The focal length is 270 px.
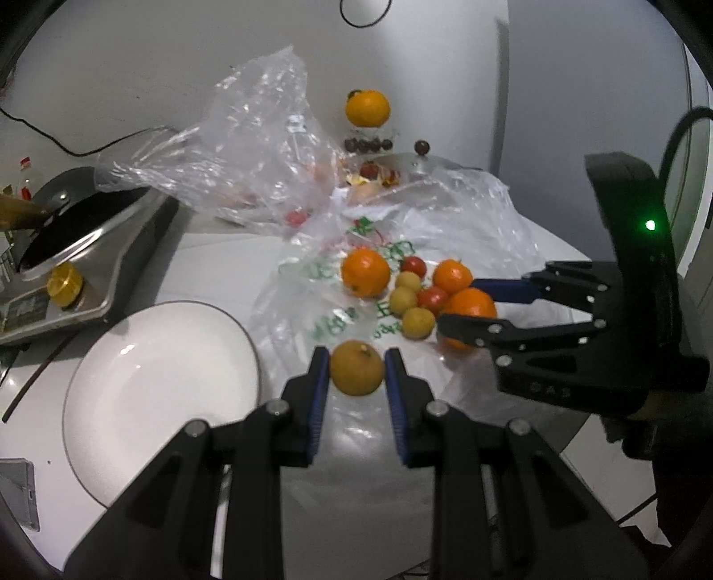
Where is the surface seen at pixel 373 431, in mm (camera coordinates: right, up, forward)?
(11, -86, 148)

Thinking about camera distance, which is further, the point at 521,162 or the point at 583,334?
the point at 521,162

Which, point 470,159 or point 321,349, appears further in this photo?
point 470,159

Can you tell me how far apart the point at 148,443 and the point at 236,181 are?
12.81 inches

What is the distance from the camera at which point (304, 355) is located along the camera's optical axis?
195mm

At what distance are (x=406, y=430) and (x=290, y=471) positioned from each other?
9.9 cm

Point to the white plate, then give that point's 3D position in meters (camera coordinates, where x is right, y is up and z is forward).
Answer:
[147, 388], at (-0.160, -0.078, 0.156)

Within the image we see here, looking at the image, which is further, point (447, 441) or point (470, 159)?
point (470, 159)

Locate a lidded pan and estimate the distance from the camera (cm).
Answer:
(415, 163), 41.8 cm

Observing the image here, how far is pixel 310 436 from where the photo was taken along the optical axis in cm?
6.9

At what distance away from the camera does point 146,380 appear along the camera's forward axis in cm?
16.1

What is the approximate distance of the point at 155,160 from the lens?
32.0 centimetres

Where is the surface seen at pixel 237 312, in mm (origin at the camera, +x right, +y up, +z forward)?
(-110, -23, 238)

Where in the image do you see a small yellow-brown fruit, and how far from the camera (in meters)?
(357, 367), 0.109 meters

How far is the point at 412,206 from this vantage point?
12.13 inches

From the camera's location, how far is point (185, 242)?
1.161 ft

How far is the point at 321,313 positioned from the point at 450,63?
83.0cm

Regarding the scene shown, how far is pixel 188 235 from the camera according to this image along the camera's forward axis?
1.223ft

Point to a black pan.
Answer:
(76,232)

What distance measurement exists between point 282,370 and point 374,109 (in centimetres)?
52.9

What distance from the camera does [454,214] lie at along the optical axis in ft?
0.994
